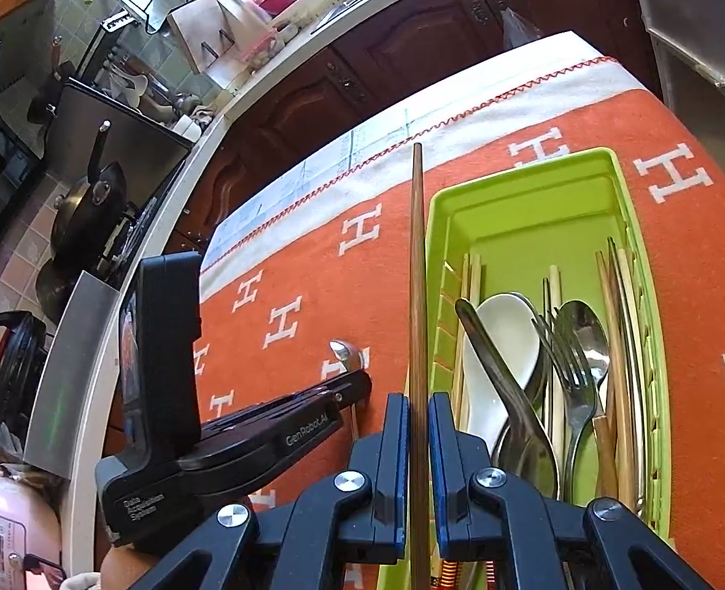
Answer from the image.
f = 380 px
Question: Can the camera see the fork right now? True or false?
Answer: True.

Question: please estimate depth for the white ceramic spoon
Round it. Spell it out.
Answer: Seventeen centimetres.

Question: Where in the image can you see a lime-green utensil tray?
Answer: <527, 188>

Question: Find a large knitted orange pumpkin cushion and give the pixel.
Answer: Not visible.

